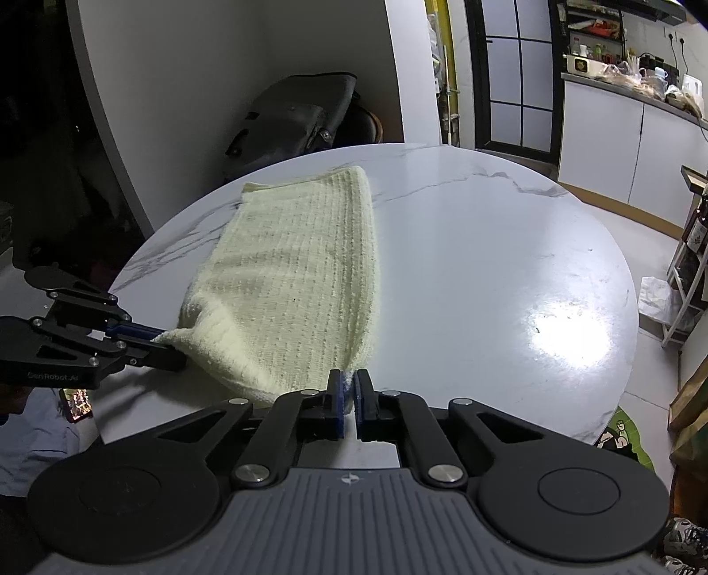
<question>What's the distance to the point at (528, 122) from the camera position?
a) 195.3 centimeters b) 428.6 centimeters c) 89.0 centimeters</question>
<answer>a</answer>
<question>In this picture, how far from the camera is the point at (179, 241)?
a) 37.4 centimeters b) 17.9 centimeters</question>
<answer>a</answer>
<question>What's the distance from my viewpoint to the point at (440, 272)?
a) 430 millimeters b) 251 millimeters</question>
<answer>b</answer>
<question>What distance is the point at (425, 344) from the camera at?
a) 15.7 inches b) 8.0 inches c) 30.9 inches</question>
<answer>b</answer>
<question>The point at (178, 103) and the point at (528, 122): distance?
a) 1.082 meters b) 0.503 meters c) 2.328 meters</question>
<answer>c</answer>
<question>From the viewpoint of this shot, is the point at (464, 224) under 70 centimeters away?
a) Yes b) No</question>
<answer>a</answer>
